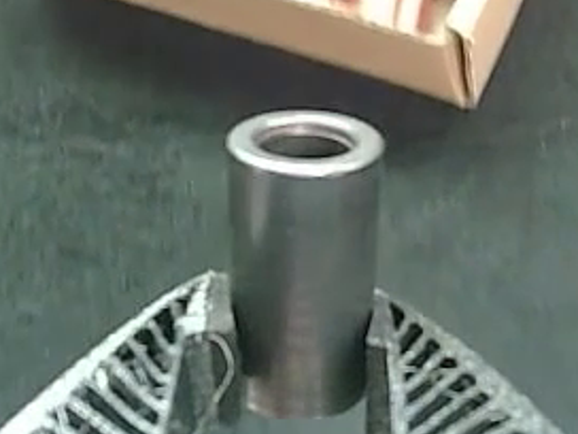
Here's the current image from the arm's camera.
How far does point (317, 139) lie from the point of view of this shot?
Approx. 12.7 cm.
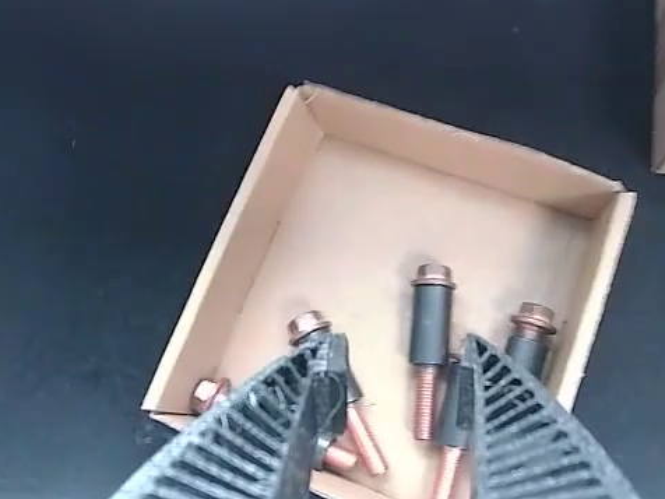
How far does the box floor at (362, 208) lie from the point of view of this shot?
Approx. 30.9 cm.
